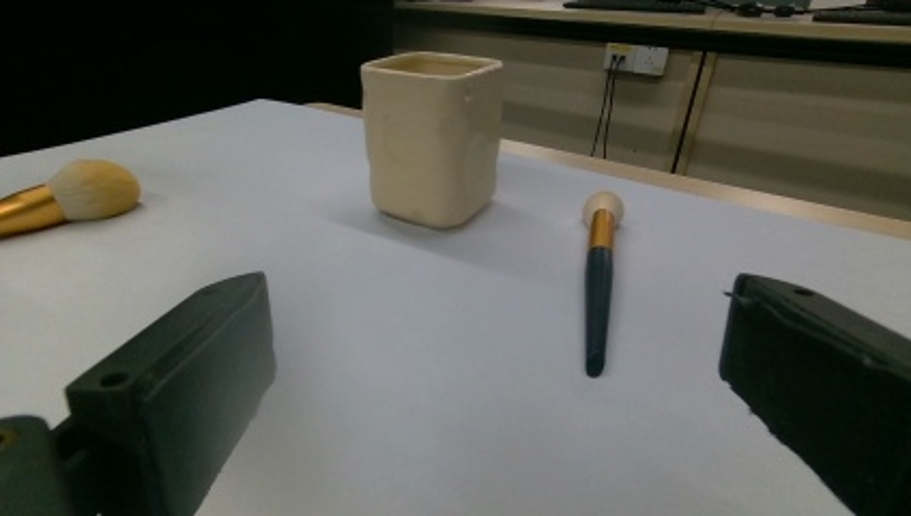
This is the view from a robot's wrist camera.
**Question:** Does the cup have a width larger than 13 centimeters? Answer in JSON.
**Answer:** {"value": false}

**Question:** Please report the distance between the lens and the cup. Measure in cm. No need to be exact. Answer in JSON.
**Answer:** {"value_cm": 29}

